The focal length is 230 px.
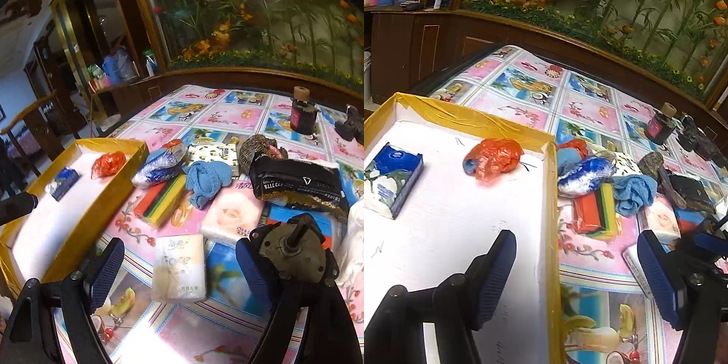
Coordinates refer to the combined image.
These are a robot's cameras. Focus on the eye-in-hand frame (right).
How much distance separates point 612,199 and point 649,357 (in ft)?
0.643

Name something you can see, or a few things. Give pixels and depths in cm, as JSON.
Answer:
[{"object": "blue-and-white tissue pack", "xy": [388, 180], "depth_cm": 17.6}, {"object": "crumpled red plastic bag", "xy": [492, 158], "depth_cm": 23.7}, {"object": "yellow-rimmed tray", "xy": [405, 102], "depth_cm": 24.5}]

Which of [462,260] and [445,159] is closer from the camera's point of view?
[462,260]

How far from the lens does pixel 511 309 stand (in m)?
0.170

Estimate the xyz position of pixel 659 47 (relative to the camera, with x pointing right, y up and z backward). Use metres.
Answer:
(0.685, 0.849, -1.114)

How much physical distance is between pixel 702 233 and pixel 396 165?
34.2 cm

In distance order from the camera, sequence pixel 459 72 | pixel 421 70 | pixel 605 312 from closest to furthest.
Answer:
pixel 605 312 < pixel 459 72 < pixel 421 70

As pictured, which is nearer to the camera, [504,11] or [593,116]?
[593,116]

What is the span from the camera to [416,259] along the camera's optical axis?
0.169 m

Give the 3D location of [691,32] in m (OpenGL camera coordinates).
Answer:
(0.888, 0.955, -0.983)

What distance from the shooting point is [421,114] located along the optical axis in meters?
0.262

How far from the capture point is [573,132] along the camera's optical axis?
38.8cm

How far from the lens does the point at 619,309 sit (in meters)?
0.195

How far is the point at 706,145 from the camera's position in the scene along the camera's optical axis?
0.523 meters

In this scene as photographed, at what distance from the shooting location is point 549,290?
0.560 feet

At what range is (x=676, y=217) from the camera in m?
0.290

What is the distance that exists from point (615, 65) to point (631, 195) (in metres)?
1.151

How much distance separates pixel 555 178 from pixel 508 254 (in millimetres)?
136
